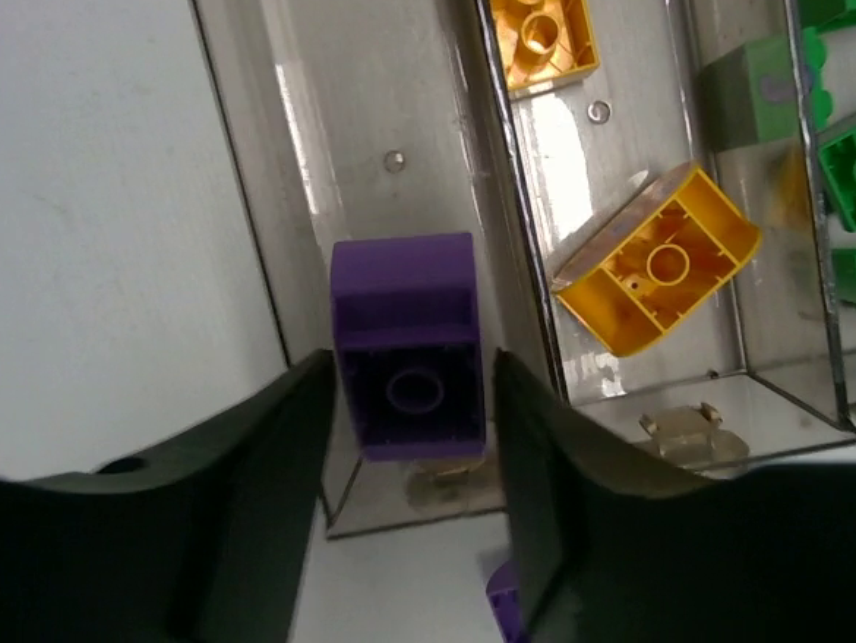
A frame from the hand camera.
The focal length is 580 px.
If a person described the purple lego at (x=403, y=292) as being to the left of the orange-yellow lego at (x=679, y=239) here, did they get it right?
A: yes B: no
Answer:
A
If you had to nudge the orange-yellow lego at (x=679, y=239) out of the gripper's reach, which direction, right or left, in the camera frame would you nudge it?
A: right B: left
Answer:
A
